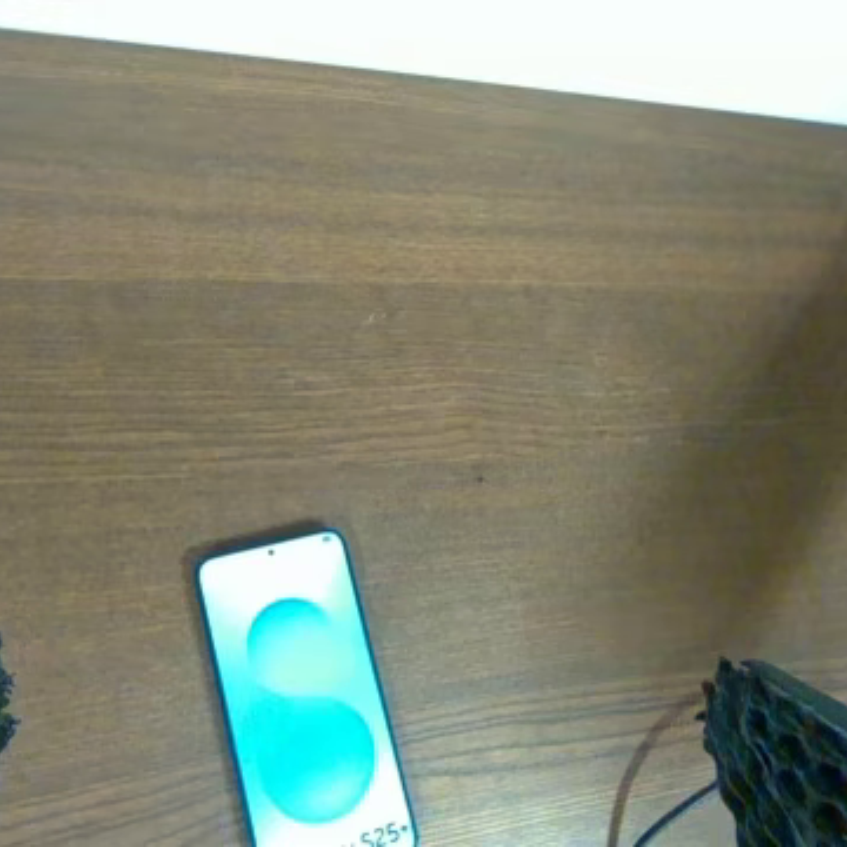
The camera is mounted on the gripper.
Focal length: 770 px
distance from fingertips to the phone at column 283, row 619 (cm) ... 28.1
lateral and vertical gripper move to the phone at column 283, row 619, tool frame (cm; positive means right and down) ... -4.1, 17.3
